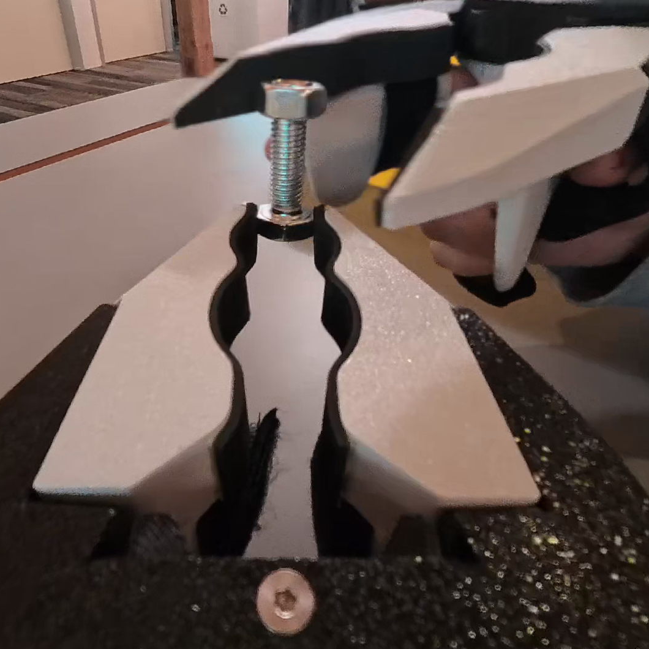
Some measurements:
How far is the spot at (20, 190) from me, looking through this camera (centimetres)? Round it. Depth: 40 centimetres.
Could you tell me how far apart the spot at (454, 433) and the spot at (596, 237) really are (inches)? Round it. That's roughly 6 inches.
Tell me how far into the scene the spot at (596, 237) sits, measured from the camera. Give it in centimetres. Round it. It's 20 centimetres away.
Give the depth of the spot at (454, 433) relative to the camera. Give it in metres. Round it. Roughly 0.08 metres.
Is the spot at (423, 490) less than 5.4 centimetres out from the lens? nope
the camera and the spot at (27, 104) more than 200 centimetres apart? yep
